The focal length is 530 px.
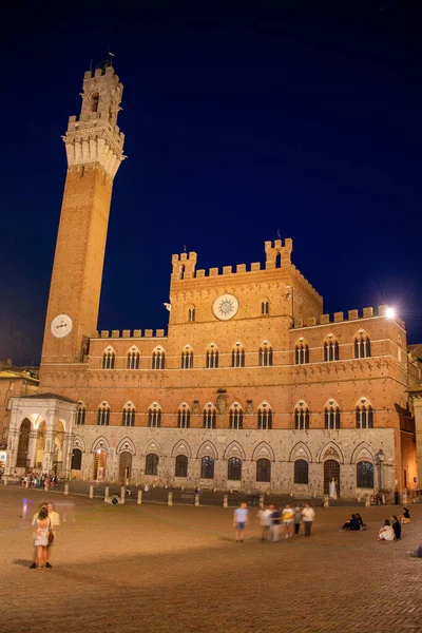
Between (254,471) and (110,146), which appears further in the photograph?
(110,146)

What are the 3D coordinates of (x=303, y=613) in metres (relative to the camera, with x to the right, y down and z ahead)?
(1.58, 5.08, 8.99)

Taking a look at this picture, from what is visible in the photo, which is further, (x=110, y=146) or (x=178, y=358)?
(x=110, y=146)

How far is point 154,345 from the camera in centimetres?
4572

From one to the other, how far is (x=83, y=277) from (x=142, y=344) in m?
8.55

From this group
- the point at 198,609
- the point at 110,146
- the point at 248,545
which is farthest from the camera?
the point at 110,146

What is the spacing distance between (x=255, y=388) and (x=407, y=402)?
11.2m

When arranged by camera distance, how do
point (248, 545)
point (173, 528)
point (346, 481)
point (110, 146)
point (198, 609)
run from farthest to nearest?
point (110, 146) > point (346, 481) > point (173, 528) > point (248, 545) > point (198, 609)

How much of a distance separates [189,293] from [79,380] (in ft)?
41.3

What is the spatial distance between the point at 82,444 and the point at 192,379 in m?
11.4

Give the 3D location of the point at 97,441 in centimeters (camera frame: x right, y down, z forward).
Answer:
(-974, 1074, 4516)

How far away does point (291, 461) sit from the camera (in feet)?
125

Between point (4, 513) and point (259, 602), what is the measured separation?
16.8 meters

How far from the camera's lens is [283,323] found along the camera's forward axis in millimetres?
41062

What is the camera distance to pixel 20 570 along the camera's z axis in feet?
39.8

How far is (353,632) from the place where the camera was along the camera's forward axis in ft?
25.9

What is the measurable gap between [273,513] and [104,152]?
1710 inches

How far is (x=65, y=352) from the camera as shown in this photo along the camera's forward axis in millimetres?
47625

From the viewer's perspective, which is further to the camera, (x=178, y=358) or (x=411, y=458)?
(x=178, y=358)

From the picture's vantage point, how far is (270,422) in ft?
131

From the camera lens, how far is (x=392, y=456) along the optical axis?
112 ft

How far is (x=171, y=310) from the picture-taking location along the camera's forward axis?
4597 centimetres

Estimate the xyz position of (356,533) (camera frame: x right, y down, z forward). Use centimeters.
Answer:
(552, 825, 2002)
